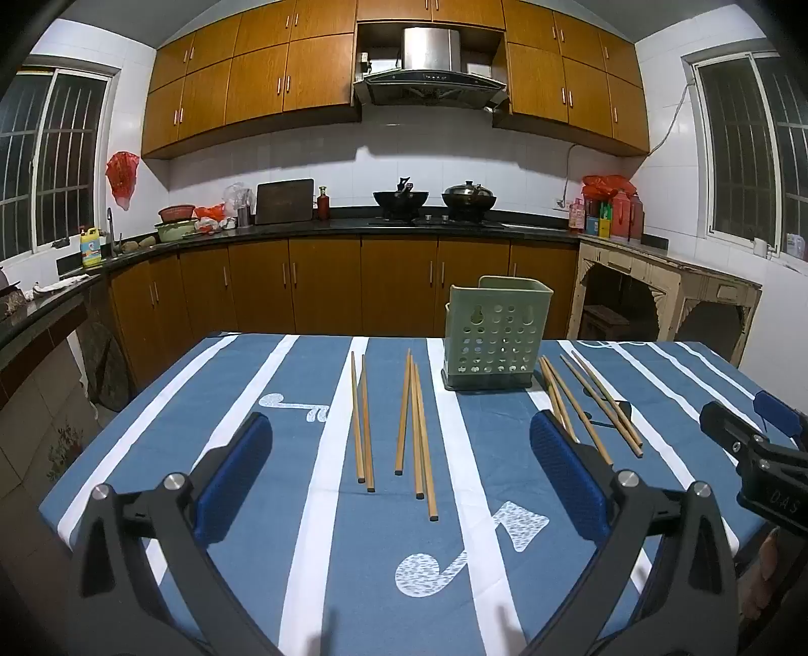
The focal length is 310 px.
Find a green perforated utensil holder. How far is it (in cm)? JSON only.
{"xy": [495, 322], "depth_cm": 37.2}
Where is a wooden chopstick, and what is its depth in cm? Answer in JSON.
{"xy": [607, 411], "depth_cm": 34.1}
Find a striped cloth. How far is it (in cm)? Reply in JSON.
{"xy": [335, 568], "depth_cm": 17.3}
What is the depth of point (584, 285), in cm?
143.8
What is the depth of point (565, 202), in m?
1.888
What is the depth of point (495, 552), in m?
0.186
